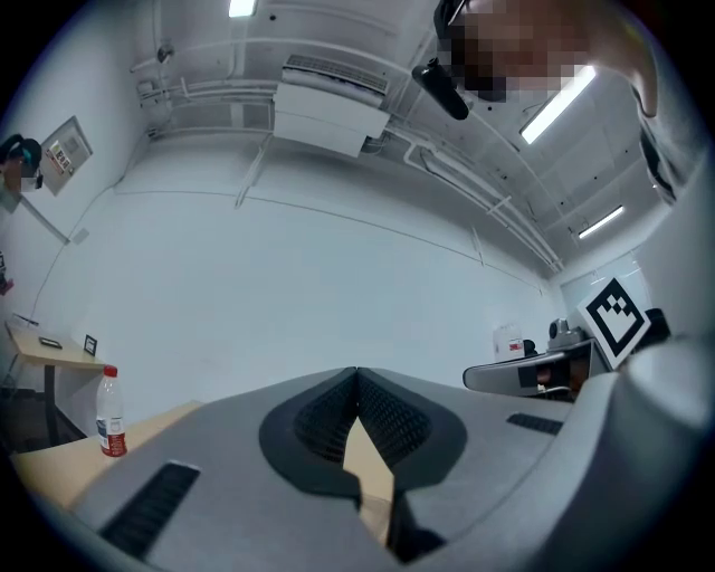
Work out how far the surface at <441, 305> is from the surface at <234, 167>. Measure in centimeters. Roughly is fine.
They're about 232 centimeters apart.
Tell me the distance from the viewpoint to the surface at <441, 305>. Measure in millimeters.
Roughly 1379 millimeters.
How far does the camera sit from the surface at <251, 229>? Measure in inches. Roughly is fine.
Estimated at 42 inches.
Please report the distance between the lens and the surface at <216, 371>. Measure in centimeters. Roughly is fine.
Around 70 centimeters.
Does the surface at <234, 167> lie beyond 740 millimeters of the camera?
yes
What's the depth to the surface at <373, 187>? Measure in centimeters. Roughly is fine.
Its depth is about 172 centimeters.
